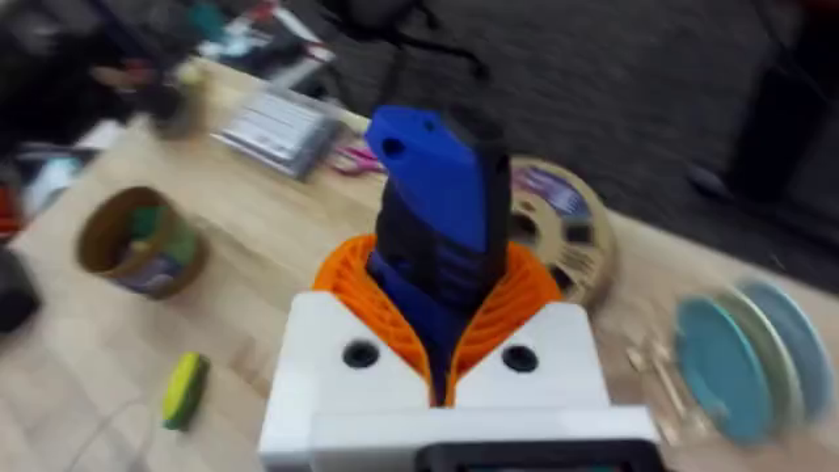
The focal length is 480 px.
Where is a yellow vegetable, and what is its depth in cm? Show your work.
Location: (184, 391)
Edge pixels: (168, 385), (202, 397)
Size in pixels = sqrt((202 - 168)^2 + (397 - 385)^2) = 36 px
Physical size: about 4.3 cm
Distance from the camera = focal length * physical size / size in pixels = 480 * 4.3 / 36 = 57.3 cm
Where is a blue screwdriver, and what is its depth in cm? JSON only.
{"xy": [433, 184], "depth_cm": 16.4}
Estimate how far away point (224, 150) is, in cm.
86.1
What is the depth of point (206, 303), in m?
0.683
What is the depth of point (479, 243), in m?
0.165
